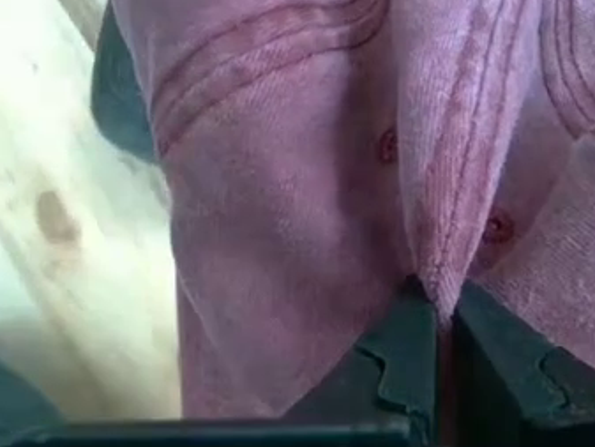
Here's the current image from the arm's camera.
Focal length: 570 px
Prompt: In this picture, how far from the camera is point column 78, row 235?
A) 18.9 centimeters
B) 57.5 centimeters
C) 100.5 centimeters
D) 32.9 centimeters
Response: D) 32.9 centimeters

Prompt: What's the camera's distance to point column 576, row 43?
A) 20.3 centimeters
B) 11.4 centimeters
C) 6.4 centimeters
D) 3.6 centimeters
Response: B) 11.4 centimeters

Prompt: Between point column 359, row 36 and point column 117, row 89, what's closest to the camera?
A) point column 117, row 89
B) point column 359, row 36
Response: B) point column 359, row 36

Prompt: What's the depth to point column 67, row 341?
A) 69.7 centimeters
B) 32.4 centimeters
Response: B) 32.4 centimeters

